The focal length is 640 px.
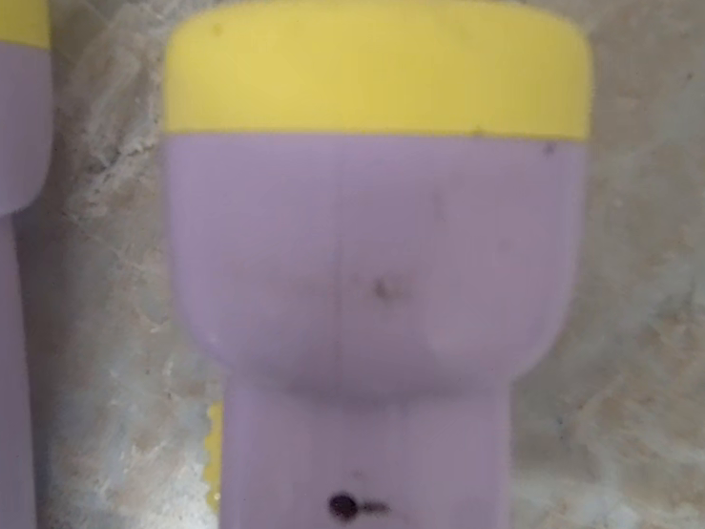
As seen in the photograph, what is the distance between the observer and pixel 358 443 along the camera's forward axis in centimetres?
6.4

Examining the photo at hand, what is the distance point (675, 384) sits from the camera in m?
0.12

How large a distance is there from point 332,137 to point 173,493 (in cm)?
9.6

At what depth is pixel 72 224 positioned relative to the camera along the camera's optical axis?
0.12 meters

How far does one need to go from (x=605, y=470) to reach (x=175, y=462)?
84mm

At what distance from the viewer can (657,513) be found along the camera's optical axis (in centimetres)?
12.5

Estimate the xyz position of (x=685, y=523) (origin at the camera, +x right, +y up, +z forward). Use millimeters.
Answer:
(64, -47, 125)

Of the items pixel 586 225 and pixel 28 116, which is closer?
pixel 28 116

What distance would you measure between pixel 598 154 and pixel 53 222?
10.2 cm

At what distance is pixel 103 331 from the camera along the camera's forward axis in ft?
0.41

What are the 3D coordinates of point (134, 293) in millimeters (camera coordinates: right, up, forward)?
(-43, -5, 124)

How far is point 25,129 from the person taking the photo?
9.6cm

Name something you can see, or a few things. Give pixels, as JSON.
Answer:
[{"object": "flashlight", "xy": [370, 303]}]

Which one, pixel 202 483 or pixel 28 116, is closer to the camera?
pixel 28 116

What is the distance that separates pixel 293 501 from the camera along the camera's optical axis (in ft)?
0.22

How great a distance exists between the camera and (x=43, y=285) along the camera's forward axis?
12.4 centimetres

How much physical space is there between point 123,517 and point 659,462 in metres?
0.11
